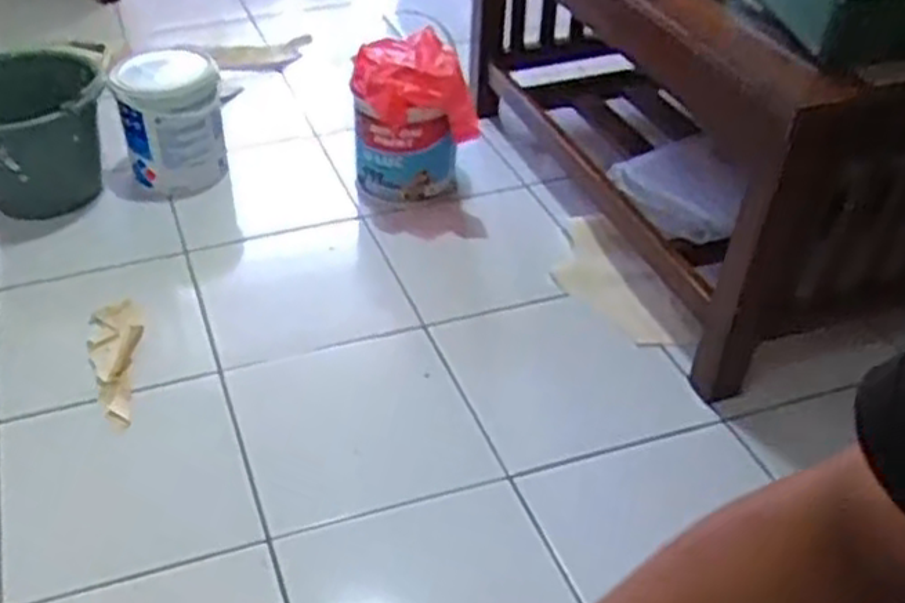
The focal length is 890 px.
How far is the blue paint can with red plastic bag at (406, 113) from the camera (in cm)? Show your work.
Endpoints: (415, 31), (414, 202)
Actual size ≈ 26.9 cm
Apparent size = sqrt((415 - 414)^2 + (202 - 31)^2) = 171 px
Distance from the camera = focal length * actual size / apparent size = 890 * 26.9 / 171 = 140.0 cm
